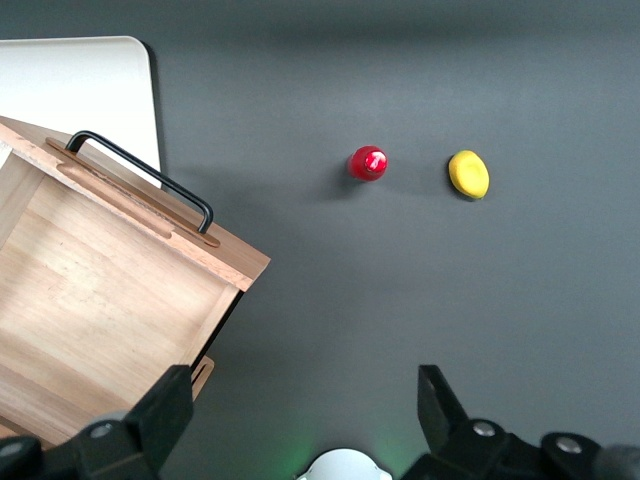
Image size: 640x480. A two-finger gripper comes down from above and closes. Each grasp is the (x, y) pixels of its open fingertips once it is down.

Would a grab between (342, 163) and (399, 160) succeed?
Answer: Yes

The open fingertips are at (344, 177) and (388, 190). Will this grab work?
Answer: No

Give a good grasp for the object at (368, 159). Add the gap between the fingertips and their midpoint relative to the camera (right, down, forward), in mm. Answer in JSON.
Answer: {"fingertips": [[362, 142], [376, 185]], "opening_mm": 59, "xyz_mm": [60, -102, 515]}

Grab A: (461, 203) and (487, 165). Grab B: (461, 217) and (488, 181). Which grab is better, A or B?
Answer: A

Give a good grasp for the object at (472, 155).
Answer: [[464, 148], [468, 201]]

